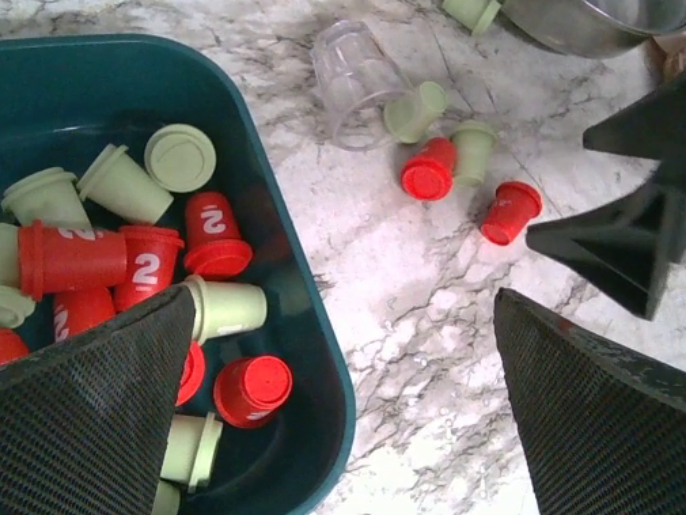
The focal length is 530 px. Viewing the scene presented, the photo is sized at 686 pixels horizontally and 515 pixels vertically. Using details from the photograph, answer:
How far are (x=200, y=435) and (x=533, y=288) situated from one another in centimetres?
26.9

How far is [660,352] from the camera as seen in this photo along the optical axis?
43.9 cm

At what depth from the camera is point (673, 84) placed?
0.291 metres

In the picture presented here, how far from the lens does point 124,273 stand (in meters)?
0.250

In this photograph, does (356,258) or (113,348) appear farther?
(356,258)

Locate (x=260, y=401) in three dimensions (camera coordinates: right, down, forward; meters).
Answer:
(-0.039, 0.068, 0.255)

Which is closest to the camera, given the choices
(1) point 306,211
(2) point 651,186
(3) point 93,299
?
(2) point 651,186

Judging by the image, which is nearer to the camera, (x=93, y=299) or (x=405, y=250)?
(x=93, y=299)

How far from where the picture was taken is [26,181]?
252mm

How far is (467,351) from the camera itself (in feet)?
1.195

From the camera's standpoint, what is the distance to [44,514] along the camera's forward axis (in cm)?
8.3

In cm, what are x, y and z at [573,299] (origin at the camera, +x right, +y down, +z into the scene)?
(18.2, 3.3, 41.8)

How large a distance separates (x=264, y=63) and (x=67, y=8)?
0.417 feet

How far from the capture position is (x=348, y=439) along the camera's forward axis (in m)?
0.243

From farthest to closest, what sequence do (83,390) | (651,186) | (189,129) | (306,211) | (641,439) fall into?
(306,211) > (189,129) > (651,186) > (83,390) > (641,439)

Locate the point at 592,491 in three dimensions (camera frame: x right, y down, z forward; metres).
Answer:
(0.041, 0.038, 0.088)

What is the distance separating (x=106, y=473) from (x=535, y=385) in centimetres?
8.8

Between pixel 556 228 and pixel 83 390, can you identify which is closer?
pixel 83 390

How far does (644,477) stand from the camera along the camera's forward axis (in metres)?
0.072

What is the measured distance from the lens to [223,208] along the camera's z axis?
0.294m

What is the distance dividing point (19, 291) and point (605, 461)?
24.1cm

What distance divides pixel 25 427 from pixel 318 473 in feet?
0.605

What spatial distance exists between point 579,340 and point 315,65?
1.020ft
